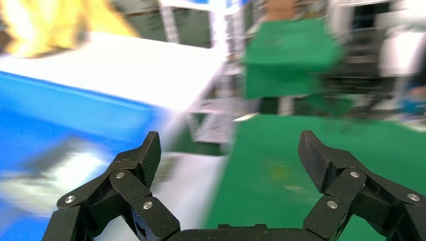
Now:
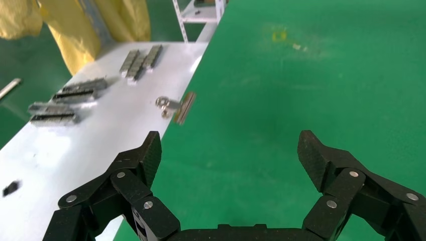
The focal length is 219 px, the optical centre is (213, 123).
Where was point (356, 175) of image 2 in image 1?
on the gripper
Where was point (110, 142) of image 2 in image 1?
out of view
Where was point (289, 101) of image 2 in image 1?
out of view
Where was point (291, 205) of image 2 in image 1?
out of view
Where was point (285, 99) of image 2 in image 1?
out of view
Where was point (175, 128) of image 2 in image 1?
out of view
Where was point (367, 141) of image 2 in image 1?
out of view
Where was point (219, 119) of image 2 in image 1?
out of view
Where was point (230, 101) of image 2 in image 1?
out of view
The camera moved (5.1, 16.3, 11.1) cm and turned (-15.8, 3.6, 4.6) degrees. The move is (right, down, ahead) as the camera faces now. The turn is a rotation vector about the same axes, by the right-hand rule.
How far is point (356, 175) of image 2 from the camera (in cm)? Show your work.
In image 1: it moves with the camera, so can't triangulate
Estimated depth ≈ 10.4 cm
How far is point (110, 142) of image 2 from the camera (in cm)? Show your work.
In image 1: out of view, so can't triangulate
Estimated depth ≈ 50.1 cm
